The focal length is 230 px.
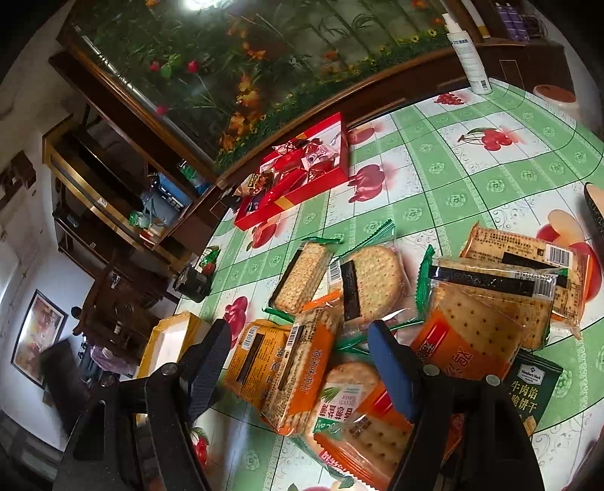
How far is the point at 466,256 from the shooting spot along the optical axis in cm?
14.4

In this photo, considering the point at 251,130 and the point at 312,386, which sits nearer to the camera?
the point at 312,386

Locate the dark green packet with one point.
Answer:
(532, 389)

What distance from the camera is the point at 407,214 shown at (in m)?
0.233

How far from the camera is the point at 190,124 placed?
1.167m

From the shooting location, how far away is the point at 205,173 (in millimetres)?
1370

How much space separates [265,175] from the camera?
19.90 inches

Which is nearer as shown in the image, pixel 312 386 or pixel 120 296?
pixel 312 386

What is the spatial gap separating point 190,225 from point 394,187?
61.70 inches

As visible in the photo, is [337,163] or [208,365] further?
[337,163]

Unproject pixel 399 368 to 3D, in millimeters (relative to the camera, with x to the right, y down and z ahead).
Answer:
(39, 41, 76)

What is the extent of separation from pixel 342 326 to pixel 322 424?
0.268 ft

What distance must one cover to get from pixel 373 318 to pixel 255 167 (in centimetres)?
130.1

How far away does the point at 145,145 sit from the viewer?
1231mm

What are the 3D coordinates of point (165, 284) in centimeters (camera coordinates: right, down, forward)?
(-221.6, 40.0, 340.9)

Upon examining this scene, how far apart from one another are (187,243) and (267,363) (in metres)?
1.742

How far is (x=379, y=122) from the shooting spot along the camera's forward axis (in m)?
0.404

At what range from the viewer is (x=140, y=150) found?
1.209 meters
